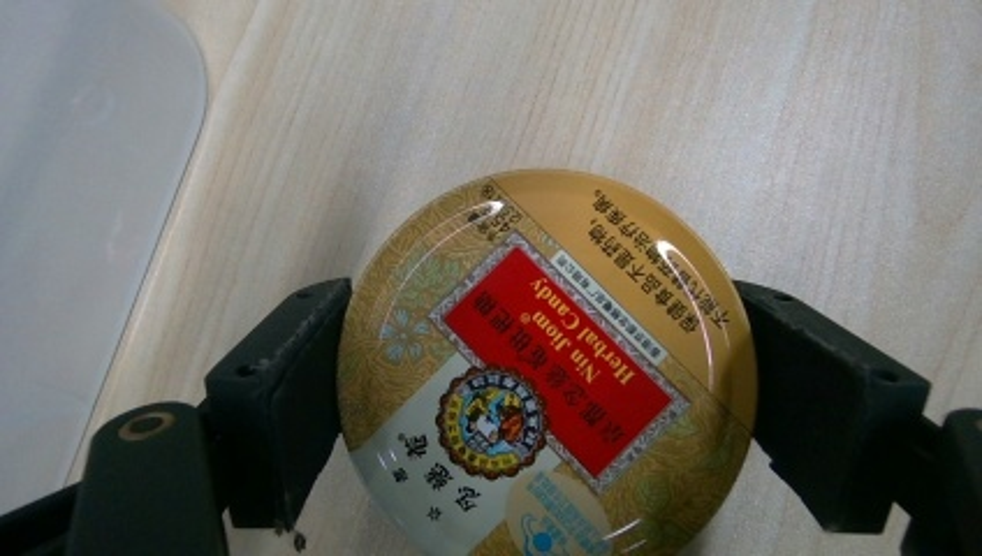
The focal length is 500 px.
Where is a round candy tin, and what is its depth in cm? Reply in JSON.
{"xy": [547, 376], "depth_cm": 8.4}
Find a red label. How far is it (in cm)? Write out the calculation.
Position in the image: (517, 318)
Edge pixels: (478, 283), (634, 438)
Size in pixels = sqrt((634 - 478)**2 + (438 - 283)**2) = 220 px
True size ~ 3.7 cm
Distance from the camera = focal length * true size / size in pixels = 500 * 3.7 / 220 = 8.4 cm
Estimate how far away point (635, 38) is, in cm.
11.4
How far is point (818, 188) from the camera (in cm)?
10.8
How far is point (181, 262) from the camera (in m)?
0.12
